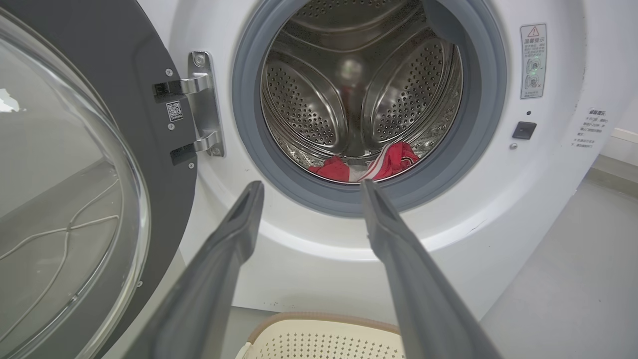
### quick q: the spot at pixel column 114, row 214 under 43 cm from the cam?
yes

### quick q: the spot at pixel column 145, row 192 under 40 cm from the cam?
yes

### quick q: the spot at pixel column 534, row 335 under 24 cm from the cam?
no

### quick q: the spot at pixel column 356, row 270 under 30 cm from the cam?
no

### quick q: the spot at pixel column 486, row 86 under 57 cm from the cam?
yes

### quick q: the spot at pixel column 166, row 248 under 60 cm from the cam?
yes

